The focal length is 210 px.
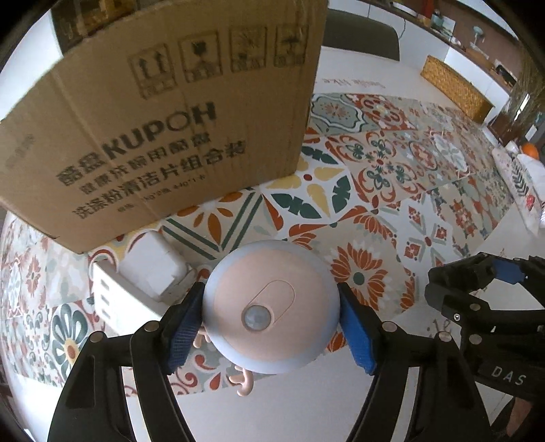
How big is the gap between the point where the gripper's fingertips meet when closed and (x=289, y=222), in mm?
58

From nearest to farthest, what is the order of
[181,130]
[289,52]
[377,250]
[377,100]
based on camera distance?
[289,52]
[181,130]
[377,250]
[377,100]

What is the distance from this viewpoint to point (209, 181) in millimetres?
148

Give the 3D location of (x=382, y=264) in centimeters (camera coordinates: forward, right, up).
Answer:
(15.3, 9.2, -2.8)

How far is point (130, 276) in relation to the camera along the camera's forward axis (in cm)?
11.5

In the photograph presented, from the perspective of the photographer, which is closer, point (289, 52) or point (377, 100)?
point (289, 52)

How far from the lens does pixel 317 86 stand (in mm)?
272

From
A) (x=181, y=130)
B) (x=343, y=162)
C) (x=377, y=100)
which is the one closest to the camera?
(x=181, y=130)

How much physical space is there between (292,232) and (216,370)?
0.392ft

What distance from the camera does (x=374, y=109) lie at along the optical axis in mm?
252

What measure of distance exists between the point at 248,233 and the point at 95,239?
0.14m

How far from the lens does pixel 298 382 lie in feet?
0.38

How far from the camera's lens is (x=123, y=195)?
11.7cm

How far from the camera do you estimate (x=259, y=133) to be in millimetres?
123

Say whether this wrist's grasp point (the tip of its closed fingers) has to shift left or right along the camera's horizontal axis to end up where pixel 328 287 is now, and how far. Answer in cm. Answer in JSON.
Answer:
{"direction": "right", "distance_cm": 2.8}

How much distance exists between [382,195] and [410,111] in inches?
9.86

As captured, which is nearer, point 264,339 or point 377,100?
point 264,339

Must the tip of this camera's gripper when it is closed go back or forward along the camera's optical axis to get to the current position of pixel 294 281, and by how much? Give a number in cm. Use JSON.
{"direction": "back", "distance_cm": 3.9}

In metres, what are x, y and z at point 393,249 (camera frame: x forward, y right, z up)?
(0.159, 0.108, -0.016)

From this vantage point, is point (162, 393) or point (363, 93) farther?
point (363, 93)

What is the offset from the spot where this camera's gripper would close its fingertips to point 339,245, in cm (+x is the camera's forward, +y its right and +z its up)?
(2.9, 5.5, 2.3)

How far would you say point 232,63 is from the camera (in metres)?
0.07

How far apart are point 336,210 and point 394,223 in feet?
0.20

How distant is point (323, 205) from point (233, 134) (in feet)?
0.32

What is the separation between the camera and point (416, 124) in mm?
250

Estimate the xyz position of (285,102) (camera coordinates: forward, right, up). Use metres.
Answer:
(0.106, 0.009, 0.076)

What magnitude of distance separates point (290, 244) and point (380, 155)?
0.18 metres
